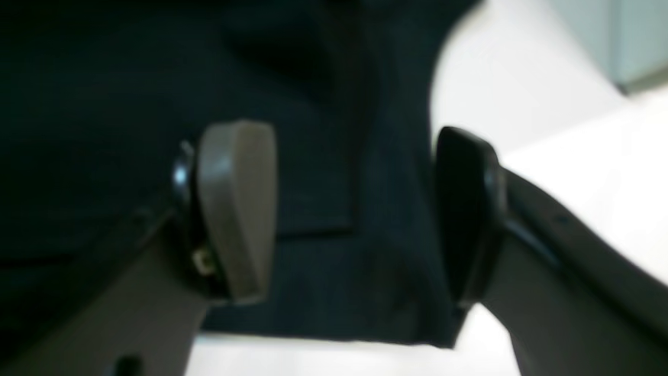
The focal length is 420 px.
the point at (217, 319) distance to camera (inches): 6.7
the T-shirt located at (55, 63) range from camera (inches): 6.9
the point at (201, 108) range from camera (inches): 7.3
